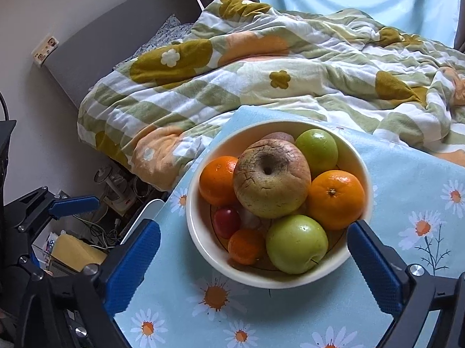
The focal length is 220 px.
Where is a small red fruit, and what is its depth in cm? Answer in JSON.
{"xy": [227, 222], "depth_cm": 21.9}
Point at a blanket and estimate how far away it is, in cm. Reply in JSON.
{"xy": [288, 72], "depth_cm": 64.2}
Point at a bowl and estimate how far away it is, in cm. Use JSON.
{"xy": [199, 240], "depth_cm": 20.7}
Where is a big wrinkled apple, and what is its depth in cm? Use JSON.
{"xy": [271, 178], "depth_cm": 17.9}
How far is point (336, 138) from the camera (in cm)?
24.6
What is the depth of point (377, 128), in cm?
43.6
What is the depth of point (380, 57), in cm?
70.6
